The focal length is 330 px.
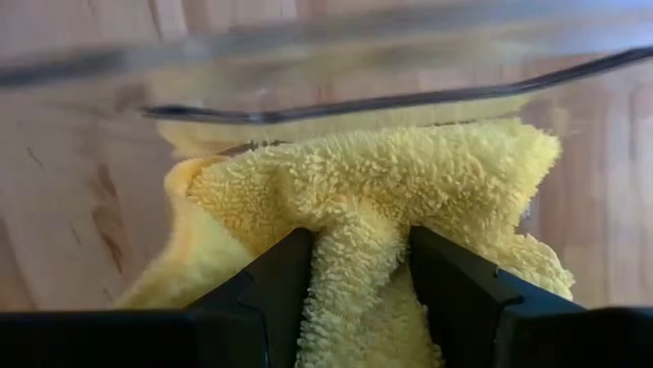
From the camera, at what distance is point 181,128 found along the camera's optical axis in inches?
5.40

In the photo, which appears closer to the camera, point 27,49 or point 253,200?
point 253,200

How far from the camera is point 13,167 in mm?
137

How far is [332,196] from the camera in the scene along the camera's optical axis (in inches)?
4.19

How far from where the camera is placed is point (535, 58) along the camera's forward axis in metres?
0.137

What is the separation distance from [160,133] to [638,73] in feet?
0.667

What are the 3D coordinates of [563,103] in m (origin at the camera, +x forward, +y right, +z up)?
(0.140, 0.099, 0.034)

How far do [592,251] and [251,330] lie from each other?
0.164 metres

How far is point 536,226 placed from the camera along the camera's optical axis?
147 millimetres

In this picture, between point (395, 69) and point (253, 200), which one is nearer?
point (253, 200)

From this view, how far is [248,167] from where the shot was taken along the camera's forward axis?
4.37 inches

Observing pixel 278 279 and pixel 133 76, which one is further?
pixel 133 76

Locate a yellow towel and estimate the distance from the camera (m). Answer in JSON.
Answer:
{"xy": [409, 194], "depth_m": 0.105}

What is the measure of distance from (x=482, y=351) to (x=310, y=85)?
11.0cm

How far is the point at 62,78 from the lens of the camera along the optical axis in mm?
133

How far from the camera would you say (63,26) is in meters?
0.131

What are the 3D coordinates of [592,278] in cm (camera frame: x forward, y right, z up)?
(15.1, 12.0, -4.3)

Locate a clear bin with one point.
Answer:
(337,102)
